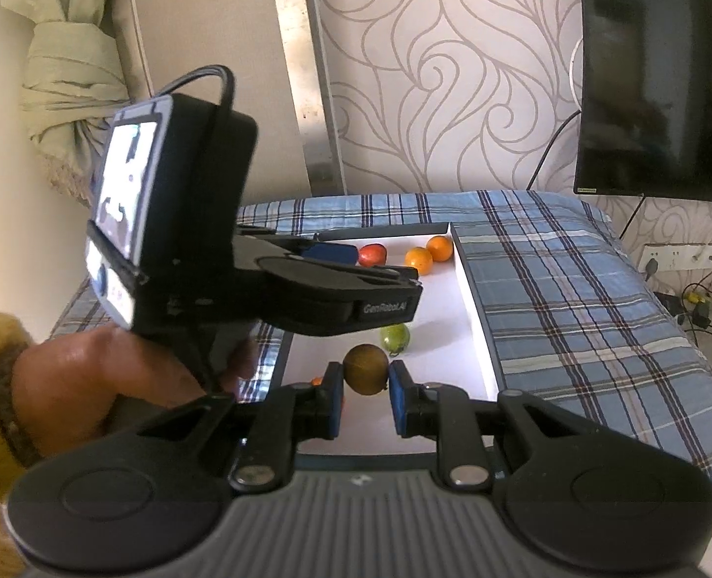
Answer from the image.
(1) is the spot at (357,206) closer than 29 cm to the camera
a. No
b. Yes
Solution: a
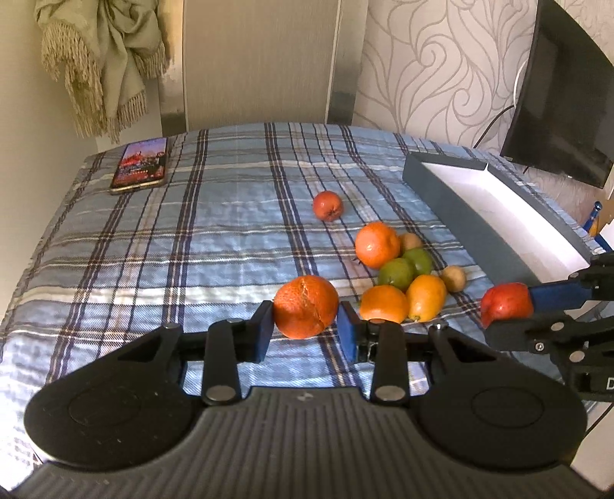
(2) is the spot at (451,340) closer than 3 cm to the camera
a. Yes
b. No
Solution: b
